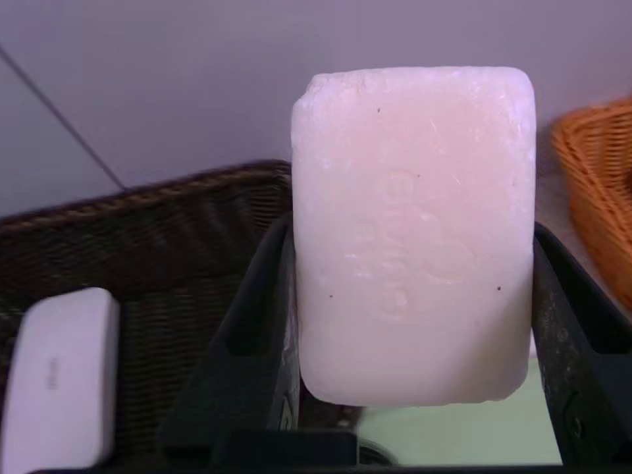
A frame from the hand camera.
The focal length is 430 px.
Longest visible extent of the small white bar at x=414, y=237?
8.9 cm
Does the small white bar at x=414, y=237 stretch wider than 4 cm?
yes
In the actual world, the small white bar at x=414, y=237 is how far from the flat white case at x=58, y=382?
30.5 cm
